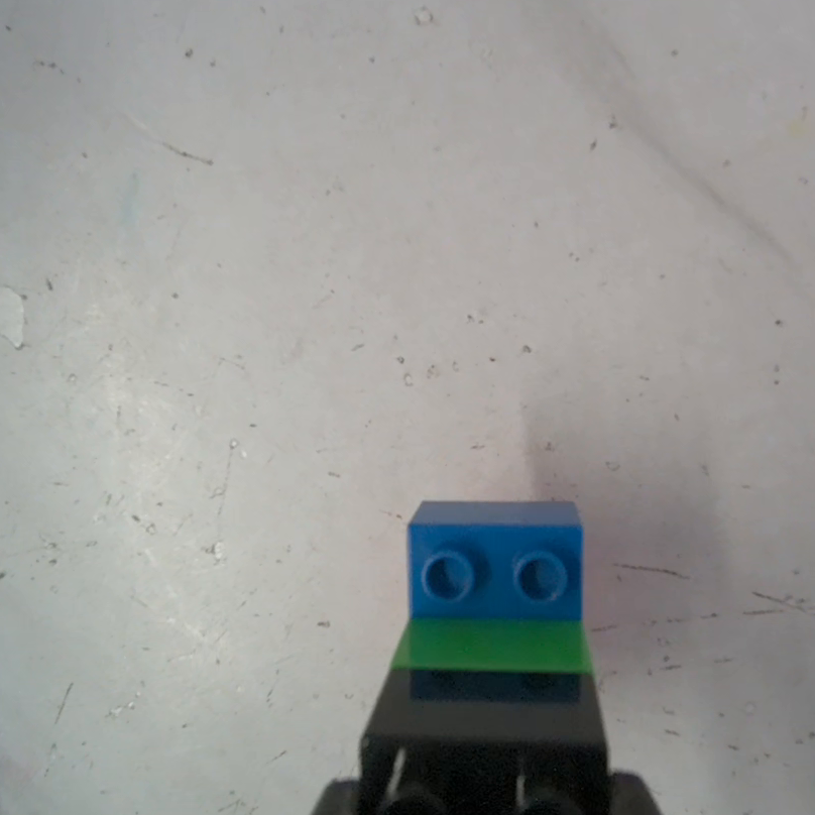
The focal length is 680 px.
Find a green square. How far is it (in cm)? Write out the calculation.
Position in the image: (444, 644)
Edge pixels: (400, 643), (587, 647)
Size in pixels = √((587 - 400)² + (647 - 643)²) = 187 px
True size ≈ 3.0 cm
Distance = focal length · true size / size in pixels = 680 · 3.0 / 187 = 10.9 cm
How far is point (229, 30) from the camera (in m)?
0.165
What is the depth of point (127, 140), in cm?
16.8
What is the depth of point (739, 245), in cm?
16.8
